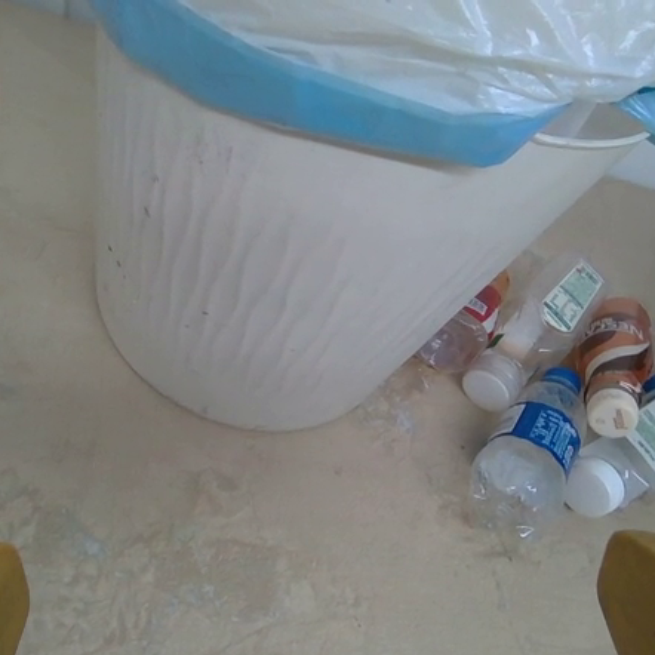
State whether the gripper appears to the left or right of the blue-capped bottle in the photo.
Left.
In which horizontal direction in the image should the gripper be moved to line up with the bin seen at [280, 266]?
Left.
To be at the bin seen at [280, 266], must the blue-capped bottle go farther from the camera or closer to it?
Closer.
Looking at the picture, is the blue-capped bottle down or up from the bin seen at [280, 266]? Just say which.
Down.
